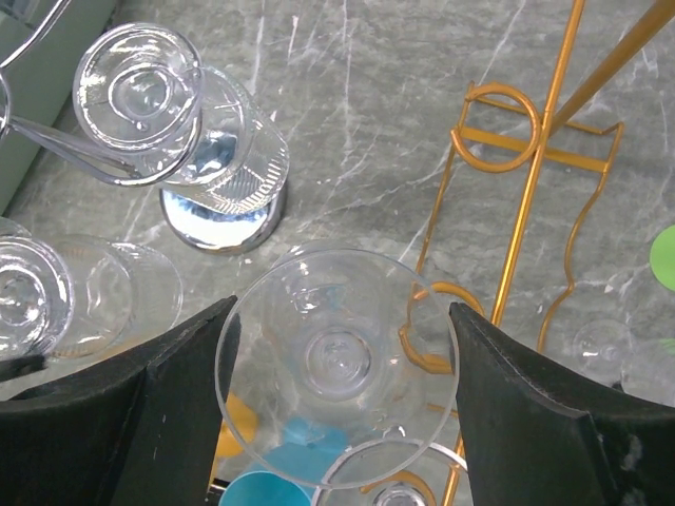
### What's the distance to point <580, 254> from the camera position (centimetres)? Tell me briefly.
Point <580, 254> appears at a camera distance of 47.9 centimetres.

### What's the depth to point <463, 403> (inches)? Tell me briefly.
Point <463, 403> appears at a camera distance of 4.7 inches.

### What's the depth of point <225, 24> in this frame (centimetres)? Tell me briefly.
The distance from the camera to point <225, 24> is 54.3 centimetres.

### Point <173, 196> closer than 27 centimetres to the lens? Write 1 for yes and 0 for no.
0

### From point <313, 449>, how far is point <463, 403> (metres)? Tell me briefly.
The Euclidean distance from point <313, 449> to point <463, 403> measures 0.057 metres.

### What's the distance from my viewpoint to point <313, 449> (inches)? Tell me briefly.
Looking through the camera, point <313, 449> is about 5.9 inches away.

